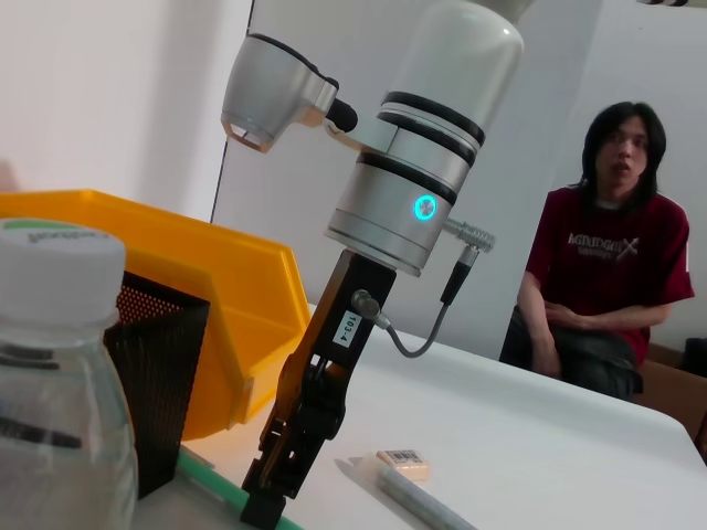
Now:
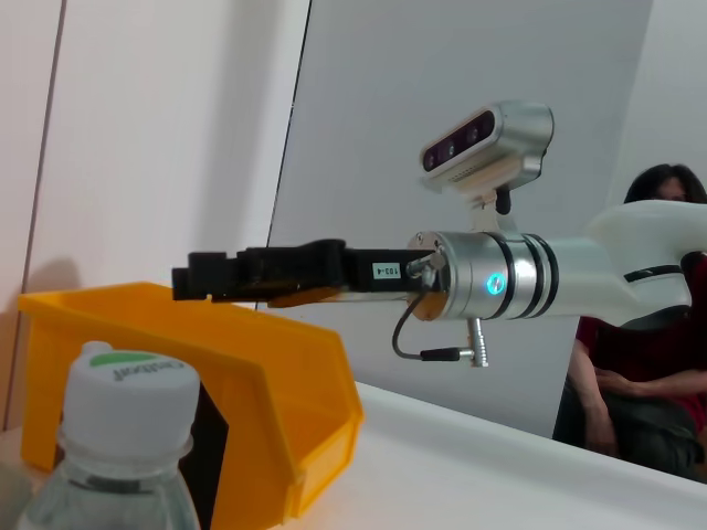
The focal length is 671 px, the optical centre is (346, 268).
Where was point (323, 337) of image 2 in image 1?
[275, 250]
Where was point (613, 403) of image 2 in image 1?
[560, 335]
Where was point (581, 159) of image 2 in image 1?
[545, 84]
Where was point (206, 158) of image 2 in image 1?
[157, 63]
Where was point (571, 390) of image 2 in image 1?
[520, 321]
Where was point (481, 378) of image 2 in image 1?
[433, 302]
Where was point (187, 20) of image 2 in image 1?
out of view
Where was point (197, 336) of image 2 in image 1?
[144, 245]
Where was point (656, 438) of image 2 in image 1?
[598, 369]
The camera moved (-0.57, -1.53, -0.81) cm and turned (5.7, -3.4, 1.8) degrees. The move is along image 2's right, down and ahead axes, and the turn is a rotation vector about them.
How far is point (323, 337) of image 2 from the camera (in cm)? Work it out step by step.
In image 1: (275, 250)
Lens distortion: small
Without the rotation = (275, 250) rotated by (-5.7, 3.4, -1.8) degrees = (315, 318)
Parallax in y = 318 − 337 = -19 px
Pixels from centre = 318 − 268 = 50 px
Depth = (focal length × move down − pixels from centre × move ahead) ÷ parallax = (671 × (-1.53) − 50 × (-0.81)) ÷ (-19) = (-1026.63 − (-40.5)) ÷ (-19) = -986.13 ÷ (-19) = 51.9 cm
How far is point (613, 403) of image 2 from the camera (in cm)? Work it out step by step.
In image 1: (560, 335)
Lens distortion: small
Without the rotation = (560, 335) rotated by (-5.7, 3.4, -1.8) degrees = (612, 398)
Parallax in y = 398 − 403 = -5 px, too small to triangulate
Estimated depth ≈ 196.4 cm
